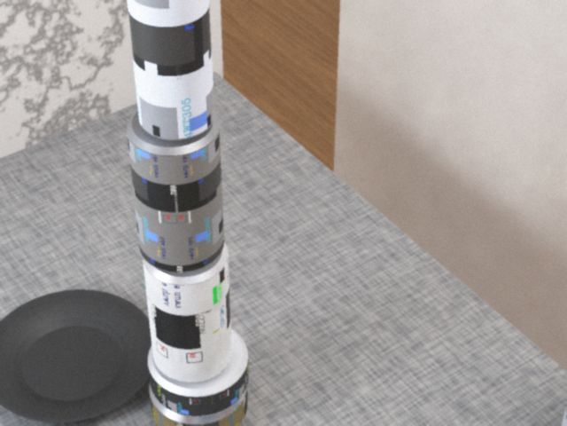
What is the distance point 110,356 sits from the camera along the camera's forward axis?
1082 millimetres

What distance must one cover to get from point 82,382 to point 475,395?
0.352 m

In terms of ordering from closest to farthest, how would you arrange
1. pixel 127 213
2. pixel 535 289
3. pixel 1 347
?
1. pixel 1 347
2. pixel 127 213
3. pixel 535 289

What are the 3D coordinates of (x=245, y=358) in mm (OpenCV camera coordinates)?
(-32, 123, 996)

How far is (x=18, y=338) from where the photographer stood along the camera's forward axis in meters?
1.090

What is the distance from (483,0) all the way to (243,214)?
13.94 inches

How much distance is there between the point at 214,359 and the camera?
37.80 inches

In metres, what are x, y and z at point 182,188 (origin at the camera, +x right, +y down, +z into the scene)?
(-0.071, -0.017, 0.835)

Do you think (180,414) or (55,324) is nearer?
(180,414)

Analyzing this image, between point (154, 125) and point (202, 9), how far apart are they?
9.5 cm

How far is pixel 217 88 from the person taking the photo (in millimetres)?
1400

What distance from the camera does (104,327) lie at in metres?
1.106

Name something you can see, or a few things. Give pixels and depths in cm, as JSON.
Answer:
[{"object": "plate", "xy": [73, 355], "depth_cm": 108.2}]

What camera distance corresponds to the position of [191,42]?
2.515ft

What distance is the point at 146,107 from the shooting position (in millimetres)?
804

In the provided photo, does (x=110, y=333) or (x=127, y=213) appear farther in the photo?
(x=127, y=213)

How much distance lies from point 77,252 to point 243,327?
19.8cm

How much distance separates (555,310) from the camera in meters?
1.401
